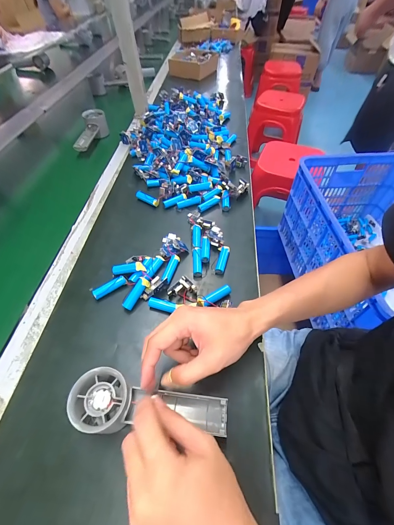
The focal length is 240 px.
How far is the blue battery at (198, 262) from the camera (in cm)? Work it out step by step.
Endpoints: (196, 247), (198, 277)
Actual size ~ 4.9 cm
Size in pixels = sqrt((198 - 196)**2 + (277 - 247)**2) = 30 px
Distance = focal length * actual size / size in pixels = 240 * 4.9 / 30 = 39.2 cm
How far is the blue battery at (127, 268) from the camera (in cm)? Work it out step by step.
Endpoints: (111, 271), (144, 266)
Actual size ~ 5.2 cm
Size in pixels = sqrt((144 - 111)**2 + (271 - 266)**2) = 33 px
Distance = focal length * actual size / size in pixels = 240 * 5.2 / 33 = 37.8 cm
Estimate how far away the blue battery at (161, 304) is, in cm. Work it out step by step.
Endpoints: (148, 300), (176, 309)
Actual size ~ 4.3 cm
Size in pixels = sqrt((176 - 148)**2 + (309 - 300)**2) = 29 px
Distance = focal length * actual size / size in pixels = 240 * 4.3 / 29 = 35.6 cm
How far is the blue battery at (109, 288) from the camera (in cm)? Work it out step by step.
Endpoints: (93, 296), (125, 278)
Actual size ~ 5.7 cm
Size in pixels = sqrt((125 - 93)**2 + (296 - 278)**2) = 37 px
Distance = focal length * actual size / size in pixels = 240 * 5.7 / 37 = 37.0 cm
